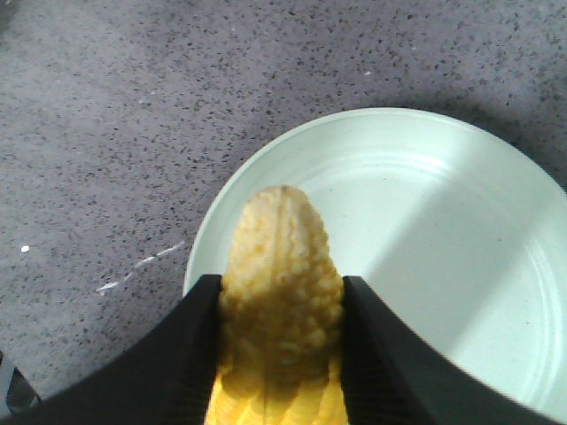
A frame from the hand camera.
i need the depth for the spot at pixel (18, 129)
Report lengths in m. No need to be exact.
The camera is 0.30 metres from the spot at pixel (18, 129).
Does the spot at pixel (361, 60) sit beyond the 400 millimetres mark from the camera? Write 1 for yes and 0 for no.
0
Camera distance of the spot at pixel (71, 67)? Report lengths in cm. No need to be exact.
Depth: 30 centimetres.
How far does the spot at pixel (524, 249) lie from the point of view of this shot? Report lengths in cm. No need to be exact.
21 centimetres from the camera.
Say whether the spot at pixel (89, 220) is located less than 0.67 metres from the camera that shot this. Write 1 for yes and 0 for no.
1
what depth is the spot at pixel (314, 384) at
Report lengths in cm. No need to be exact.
It's about 10 centimetres away.
